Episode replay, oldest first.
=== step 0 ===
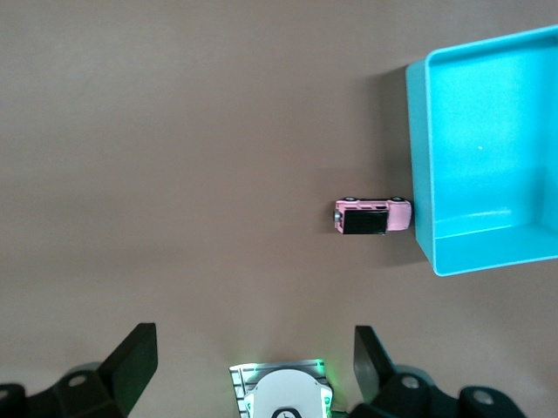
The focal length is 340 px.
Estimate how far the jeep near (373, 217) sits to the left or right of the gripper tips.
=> 16.4 centimeters right
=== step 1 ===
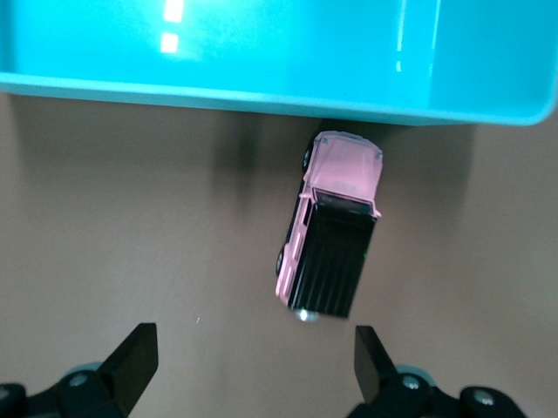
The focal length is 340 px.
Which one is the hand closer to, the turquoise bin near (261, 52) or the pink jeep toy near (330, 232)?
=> the pink jeep toy
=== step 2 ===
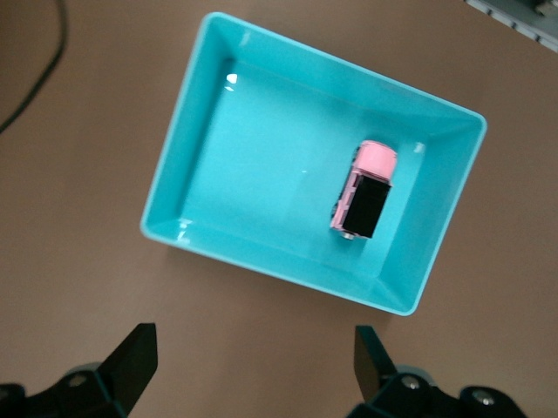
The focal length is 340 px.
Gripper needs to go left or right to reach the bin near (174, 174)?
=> left
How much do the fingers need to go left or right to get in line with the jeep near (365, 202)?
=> 11.9 centimeters right
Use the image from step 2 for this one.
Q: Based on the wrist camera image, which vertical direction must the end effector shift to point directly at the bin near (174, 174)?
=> up
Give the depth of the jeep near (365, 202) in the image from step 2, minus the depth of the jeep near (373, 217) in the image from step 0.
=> -12.3 centimeters
